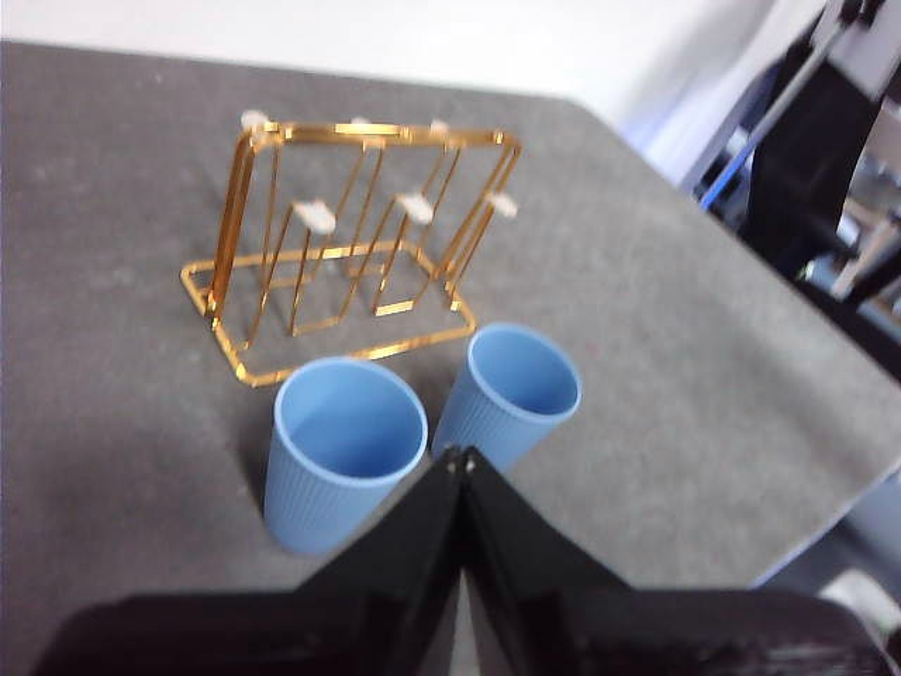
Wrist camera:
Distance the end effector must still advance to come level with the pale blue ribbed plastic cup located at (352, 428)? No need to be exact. 9 inches
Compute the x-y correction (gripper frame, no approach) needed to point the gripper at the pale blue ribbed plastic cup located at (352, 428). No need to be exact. left by 3 inches, then down by 5 inches
